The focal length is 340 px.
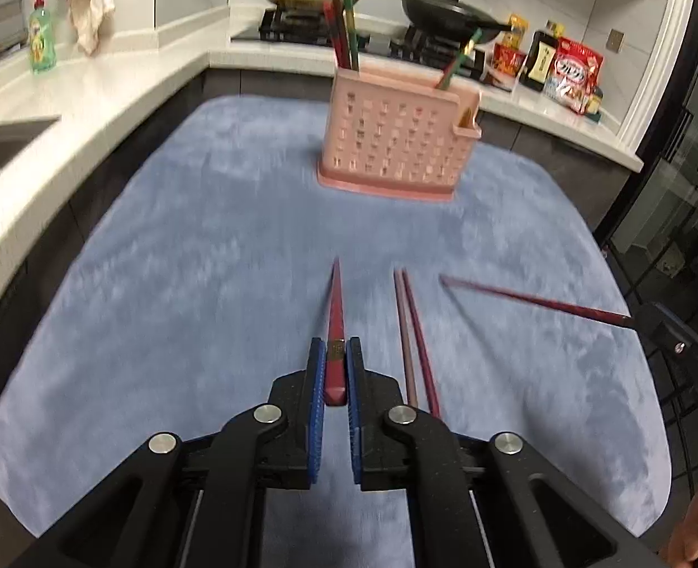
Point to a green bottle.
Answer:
[42, 37]

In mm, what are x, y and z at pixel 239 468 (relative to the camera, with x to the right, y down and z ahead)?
(-23, 41, 65)

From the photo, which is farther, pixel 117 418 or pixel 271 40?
pixel 271 40

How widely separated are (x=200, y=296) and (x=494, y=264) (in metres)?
0.316

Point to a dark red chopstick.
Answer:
(336, 309)

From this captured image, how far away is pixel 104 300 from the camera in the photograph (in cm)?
24.8

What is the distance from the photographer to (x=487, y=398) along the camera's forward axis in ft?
0.882

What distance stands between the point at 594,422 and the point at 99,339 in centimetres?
46.5

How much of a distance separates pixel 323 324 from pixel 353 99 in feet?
0.767

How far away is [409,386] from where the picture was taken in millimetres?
262

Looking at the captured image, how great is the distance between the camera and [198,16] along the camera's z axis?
0.699 metres

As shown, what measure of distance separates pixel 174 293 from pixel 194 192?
143 millimetres

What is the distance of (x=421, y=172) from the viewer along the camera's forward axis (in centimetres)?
40.3

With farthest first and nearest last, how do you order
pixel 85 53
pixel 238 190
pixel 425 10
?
pixel 425 10
pixel 85 53
pixel 238 190

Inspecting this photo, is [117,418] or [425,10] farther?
[425,10]

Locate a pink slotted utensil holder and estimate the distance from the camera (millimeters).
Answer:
[393, 141], 369 millimeters

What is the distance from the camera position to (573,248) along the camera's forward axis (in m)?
0.440

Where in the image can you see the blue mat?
[223, 242]

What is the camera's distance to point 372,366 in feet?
0.884

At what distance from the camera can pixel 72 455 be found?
164mm

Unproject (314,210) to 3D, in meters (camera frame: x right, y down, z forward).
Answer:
(-0.038, -0.082, 0.374)
